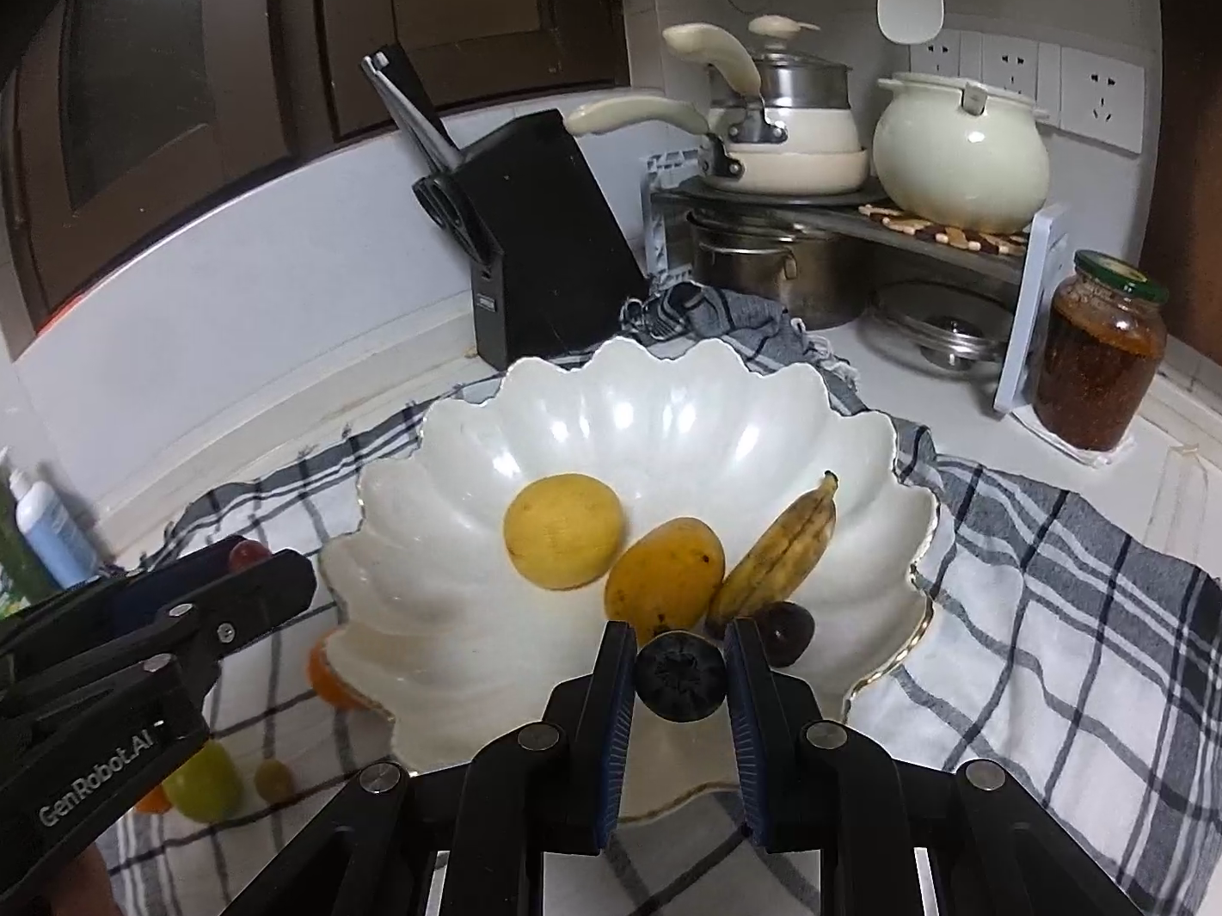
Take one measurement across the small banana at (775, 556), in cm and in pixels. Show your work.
Real size: about 2.9 cm
Edge pixels: (756, 540), (803, 580)
Apparent size = sqrt((803 - 756)^2 + (580 - 540)^2) = 62 px
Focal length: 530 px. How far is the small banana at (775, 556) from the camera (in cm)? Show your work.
Depth = focal length * real size / apparent size = 530 * 2.9 / 62 = 24.8 cm
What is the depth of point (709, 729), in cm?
20.3
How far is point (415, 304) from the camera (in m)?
0.47
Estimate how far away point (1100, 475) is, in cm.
31.8
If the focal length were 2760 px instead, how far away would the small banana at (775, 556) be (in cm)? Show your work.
Depth = focal length * real size / apparent size = 2760 * 2.9 / 62 = 129.1 cm
